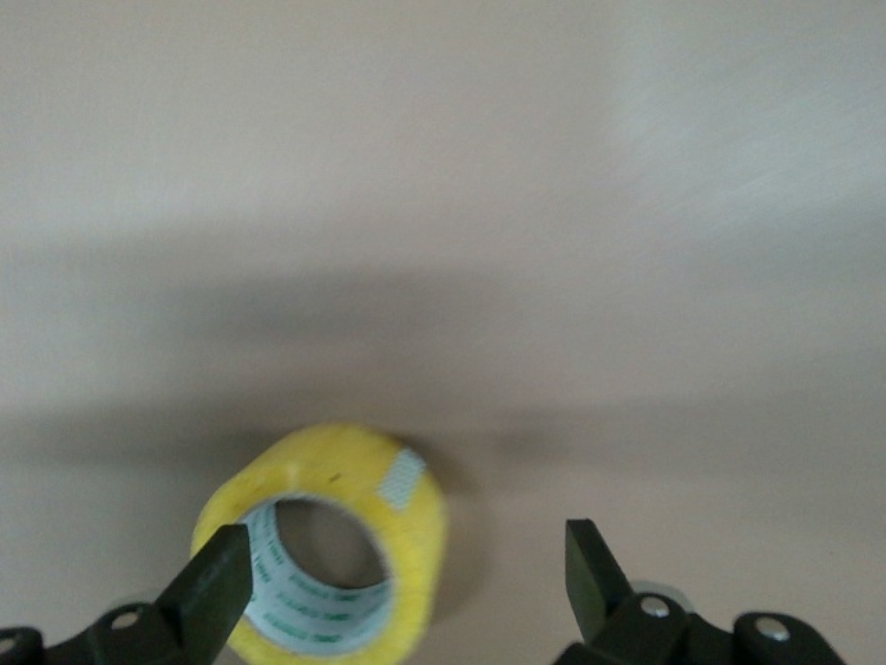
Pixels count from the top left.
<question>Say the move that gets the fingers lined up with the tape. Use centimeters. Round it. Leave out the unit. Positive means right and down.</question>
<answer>(-3, 0)</answer>
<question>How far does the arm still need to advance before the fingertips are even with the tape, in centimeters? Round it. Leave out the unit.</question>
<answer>5</answer>
